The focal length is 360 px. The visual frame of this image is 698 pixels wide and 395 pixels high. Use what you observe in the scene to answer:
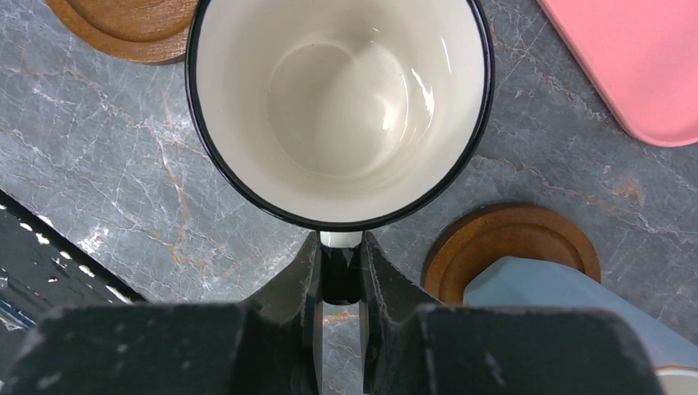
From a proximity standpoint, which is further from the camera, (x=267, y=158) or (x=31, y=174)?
(x=31, y=174)

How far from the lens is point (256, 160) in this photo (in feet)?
0.405

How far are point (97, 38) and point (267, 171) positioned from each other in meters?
0.148

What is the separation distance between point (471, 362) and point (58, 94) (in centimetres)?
26.5

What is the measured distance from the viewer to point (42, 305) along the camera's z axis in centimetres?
24.2

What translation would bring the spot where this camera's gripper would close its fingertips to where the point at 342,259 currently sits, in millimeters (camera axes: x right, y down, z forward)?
(0, 4, -27)

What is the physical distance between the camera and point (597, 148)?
0.687 ft

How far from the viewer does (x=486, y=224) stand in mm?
210

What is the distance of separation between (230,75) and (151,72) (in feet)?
0.400

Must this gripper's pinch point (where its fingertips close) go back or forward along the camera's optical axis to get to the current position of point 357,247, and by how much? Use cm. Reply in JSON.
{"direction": "back", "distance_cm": 2.8}

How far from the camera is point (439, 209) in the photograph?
220 mm

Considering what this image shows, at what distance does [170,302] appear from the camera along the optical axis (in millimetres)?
240

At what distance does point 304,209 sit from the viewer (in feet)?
0.384

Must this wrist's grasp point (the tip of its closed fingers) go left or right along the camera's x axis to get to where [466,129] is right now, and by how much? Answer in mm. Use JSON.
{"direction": "right", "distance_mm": 39}

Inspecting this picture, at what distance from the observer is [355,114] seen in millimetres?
146

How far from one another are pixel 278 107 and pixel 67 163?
0.167 meters

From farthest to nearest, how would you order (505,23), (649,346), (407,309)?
(505,23) → (649,346) → (407,309)

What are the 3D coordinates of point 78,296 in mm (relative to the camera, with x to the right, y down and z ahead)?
(-183, 67, 240)

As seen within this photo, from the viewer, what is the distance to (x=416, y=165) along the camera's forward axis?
0.124 m

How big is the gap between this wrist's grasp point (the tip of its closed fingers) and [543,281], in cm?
9.8

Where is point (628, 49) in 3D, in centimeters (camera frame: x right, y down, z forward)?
(15.4, -8.2, 19.4)

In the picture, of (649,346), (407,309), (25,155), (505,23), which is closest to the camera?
(407,309)

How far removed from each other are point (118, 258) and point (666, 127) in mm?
346

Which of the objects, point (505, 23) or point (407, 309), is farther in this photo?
point (505, 23)

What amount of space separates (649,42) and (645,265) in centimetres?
13.6

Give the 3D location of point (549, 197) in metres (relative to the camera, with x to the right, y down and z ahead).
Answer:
(0.124, -0.001, 0.217)

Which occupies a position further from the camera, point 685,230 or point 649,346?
point 685,230
